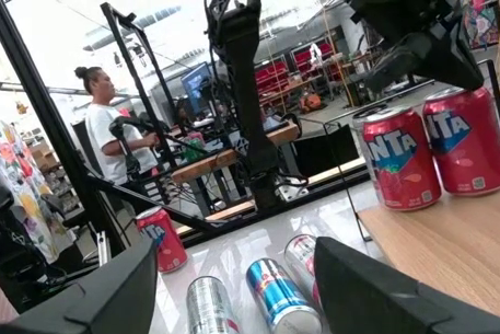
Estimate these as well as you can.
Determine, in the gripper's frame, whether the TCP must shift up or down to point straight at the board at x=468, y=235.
Down
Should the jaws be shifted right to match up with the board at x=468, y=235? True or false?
True
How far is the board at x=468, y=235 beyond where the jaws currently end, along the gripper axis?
21.5 cm
